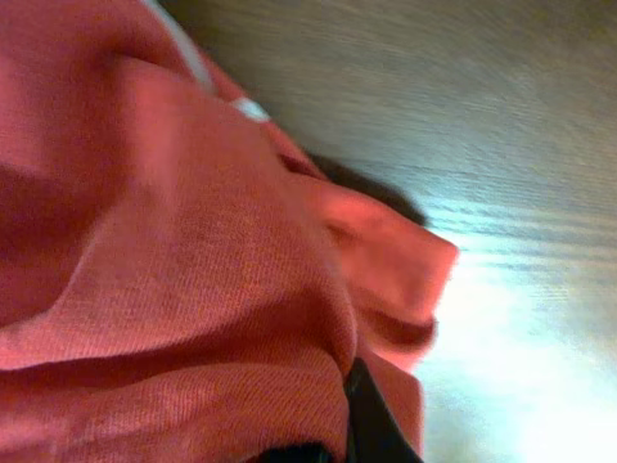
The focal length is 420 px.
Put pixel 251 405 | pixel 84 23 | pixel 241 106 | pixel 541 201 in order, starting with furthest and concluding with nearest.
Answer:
pixel 541 201 → pixel 241 106 → pixel 84 23 → pixel 251 405

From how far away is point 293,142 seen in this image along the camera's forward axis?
16.0 centimetres

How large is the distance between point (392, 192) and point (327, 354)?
0.11 metres

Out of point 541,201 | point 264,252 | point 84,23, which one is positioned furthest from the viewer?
point 541,201

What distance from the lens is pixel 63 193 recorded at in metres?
0.12

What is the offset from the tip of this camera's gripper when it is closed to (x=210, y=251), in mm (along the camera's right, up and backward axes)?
(-29, 29, 0)

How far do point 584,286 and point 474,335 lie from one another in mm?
78

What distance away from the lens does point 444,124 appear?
0.17 metres

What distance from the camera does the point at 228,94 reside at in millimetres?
142

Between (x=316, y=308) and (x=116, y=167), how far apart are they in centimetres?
6.9

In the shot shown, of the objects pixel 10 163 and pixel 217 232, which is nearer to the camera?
pixel 217 232

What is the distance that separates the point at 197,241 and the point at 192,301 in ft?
0.05

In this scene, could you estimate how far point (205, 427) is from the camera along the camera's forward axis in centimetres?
6.9

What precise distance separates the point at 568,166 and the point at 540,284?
0.07m

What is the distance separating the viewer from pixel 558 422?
1.052 feet

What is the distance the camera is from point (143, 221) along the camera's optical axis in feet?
0.35

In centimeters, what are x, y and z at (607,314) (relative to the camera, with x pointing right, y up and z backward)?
(20.4, -5.7, -26.7)

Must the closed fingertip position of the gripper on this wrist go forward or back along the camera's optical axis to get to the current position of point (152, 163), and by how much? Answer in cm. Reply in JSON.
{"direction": "forward", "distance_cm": 1.7}

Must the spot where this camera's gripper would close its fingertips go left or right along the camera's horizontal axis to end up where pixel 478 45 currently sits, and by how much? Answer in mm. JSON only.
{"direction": "right", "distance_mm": 60}

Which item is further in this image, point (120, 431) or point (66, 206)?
point (66, 206)

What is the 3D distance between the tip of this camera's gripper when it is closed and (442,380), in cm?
18.8

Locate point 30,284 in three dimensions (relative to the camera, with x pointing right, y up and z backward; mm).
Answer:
(-75, -15, -119)

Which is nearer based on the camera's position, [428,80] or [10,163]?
[10,163]

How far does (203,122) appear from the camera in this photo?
112mm

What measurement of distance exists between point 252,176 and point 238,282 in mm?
27

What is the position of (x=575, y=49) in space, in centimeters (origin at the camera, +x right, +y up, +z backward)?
(11.5, 7.9, -16.9)

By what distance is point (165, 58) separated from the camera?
0.13 metres
